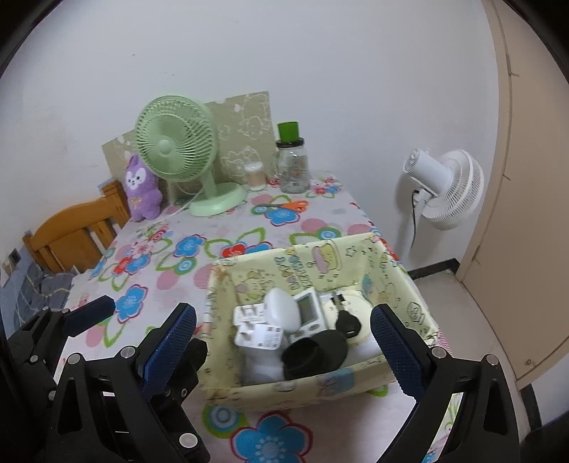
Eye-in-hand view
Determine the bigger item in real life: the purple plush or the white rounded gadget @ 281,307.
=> purple plush
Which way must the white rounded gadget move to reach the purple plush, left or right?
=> left
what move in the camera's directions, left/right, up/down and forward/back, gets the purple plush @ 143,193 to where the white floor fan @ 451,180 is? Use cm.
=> right by 93.7 / up by 4.4 / back by 4.3
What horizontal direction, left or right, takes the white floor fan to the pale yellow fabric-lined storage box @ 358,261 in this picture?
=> left
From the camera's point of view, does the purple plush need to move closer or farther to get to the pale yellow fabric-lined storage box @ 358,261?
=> closer
